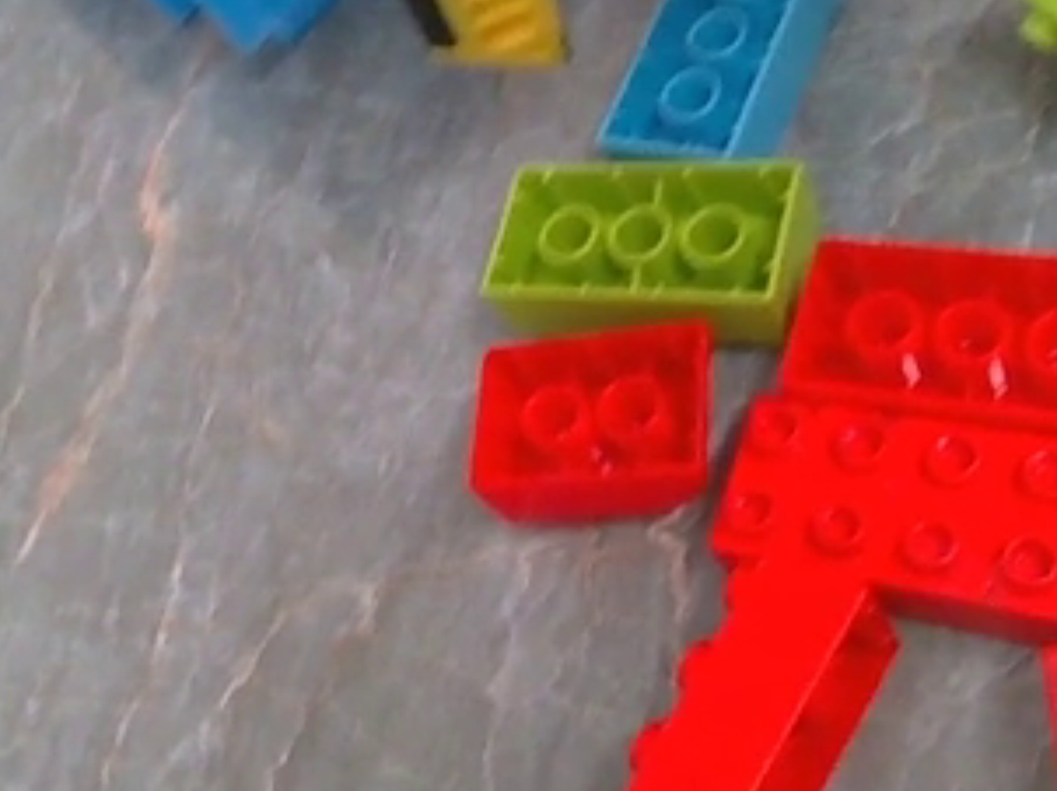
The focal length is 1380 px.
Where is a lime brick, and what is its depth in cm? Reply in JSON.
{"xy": [603, 243], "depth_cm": 28.7}
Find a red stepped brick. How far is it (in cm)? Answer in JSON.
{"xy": [729, 771], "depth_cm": 21.8}
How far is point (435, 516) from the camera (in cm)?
29.8
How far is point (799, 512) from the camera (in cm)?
24.3
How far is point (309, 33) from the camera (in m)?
0.382
